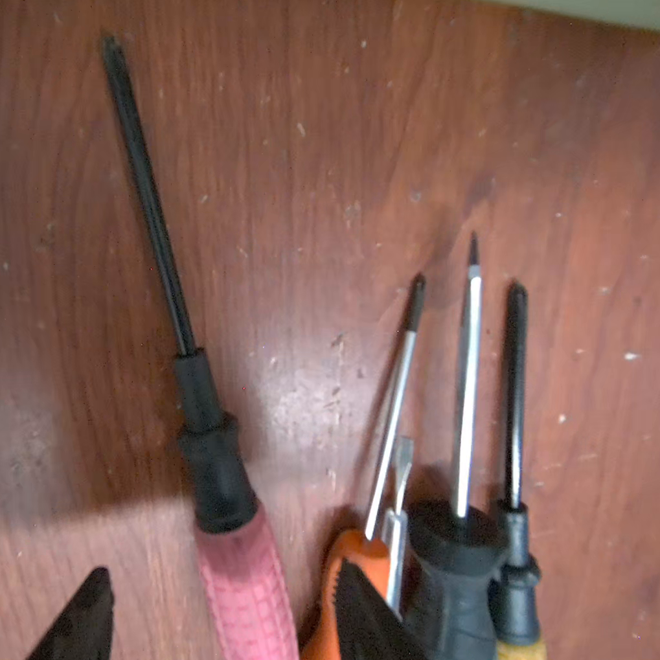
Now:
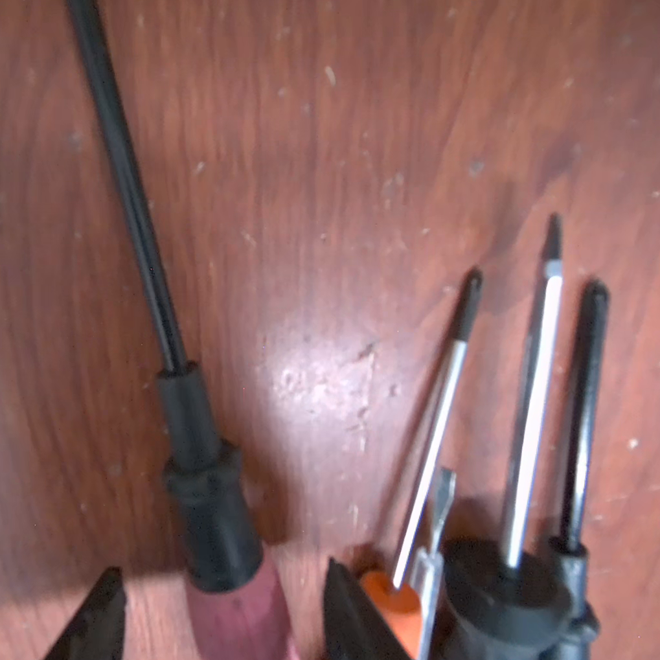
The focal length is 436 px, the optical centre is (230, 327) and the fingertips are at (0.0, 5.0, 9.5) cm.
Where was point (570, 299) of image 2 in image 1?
[498, 298]
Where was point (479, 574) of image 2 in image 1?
[435, 525]
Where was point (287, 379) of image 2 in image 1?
[274, 363]
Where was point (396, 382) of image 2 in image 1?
[362, 366]
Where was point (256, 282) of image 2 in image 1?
[248, 286]
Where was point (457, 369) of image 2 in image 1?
[409, 355]
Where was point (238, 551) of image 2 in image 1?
[236, 500]
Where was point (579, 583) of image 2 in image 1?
[521, 536]
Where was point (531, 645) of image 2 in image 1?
[477, 576]
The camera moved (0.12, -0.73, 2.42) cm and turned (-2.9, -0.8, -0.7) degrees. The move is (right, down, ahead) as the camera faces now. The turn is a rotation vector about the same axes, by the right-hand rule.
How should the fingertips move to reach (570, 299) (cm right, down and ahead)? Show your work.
Same point in image 1: (498, 298)
Lens distortion: small
Without the rotation = (498, 298) rotated by (2.9, 0.8, 0.7) degrees = (508, 279)
Disparity in x = 508 - 570 = -62 px
Pixels from centre = 508 - 230 = 278 px
Depth = (focal length * move right - pixels from centre * move ahead) / disparity = (436 * 0.12 - 278 * 2.42) / (-62) = (52.32 - 672.76) / (-62) = -620.44 / (-62) = 10.0 cm
Right of the camera = (x - centre x) * depth / focal length = (570 - 230) * 10.0 / 436 = 7.8 cm
Down from the camera = (y - centre y) * depth / focal length = (299 - 327) * 10.0 / 436 = -0.6 cm
From the fingertips = (right, down, depth) - fingertips = (7.8, -0.6, 10.0) - (0.0, 5.0, 9.5) = (7.8, -5.6, 0.5) cm
Between the fingers? no
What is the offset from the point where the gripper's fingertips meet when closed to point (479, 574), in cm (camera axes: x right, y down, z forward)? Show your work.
Same point in image 1: (435, 525)
Lens distortion: small
Without the rotation = (435, 525) rotated by (2.9, 0.8, 0.7) degrees = (436, 503)
Disparity in y = 503 - 574 = -71 px
Pixels from centre = 503 - 327 = 176 px
Depth = (focal length * move down - pixels from centre * move ahead) / disparity = (436 * (-0.73) - 176 * 2.42) / (-71) = (-318.28 - 425.92) / (-71) = -744.2 / (-71) = 10.5 cm
Right of the camera ~ 6.0 cm
Down from the camera ~ 5.6 cm
From the fingertips = (right, down, depth) - fingertips = (6.0, 5.6, 10.5) - (0.0, 5.0, 9.5) = (6.0, 0.6, 1.0) cm
Between the fingers? no
